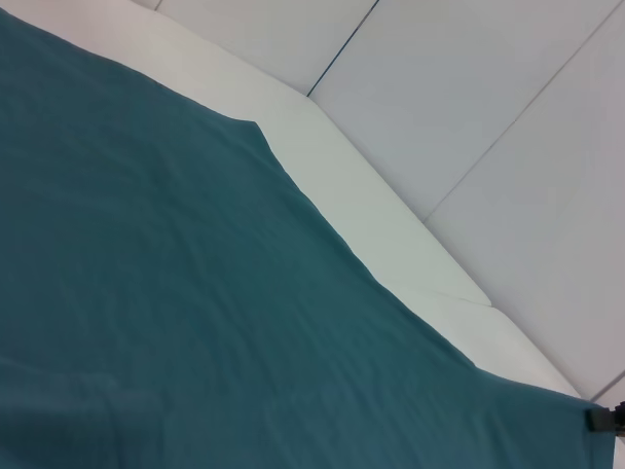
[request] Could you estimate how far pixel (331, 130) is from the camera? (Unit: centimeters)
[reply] 116.2
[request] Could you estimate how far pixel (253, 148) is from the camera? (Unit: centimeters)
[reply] 74.4
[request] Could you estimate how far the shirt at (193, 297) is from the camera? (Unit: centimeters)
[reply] 41.9
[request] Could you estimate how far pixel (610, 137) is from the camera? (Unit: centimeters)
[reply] 89.7
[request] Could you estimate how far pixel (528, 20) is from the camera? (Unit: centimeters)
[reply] 99.4
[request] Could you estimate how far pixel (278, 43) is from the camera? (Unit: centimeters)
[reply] 113.9
